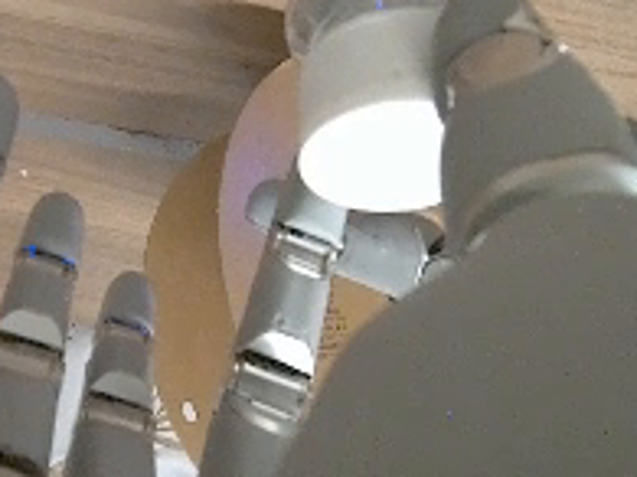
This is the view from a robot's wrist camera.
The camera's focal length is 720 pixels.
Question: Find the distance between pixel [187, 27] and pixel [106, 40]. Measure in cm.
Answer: 3.8 cm.

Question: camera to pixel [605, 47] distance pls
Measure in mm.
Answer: 353 mm.

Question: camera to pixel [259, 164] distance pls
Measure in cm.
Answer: 27.0 cm.

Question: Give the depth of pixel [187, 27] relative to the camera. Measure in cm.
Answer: 32.8 cm.

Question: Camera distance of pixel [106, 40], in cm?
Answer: 32.9 cm.

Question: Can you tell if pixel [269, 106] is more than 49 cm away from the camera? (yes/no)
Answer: No.

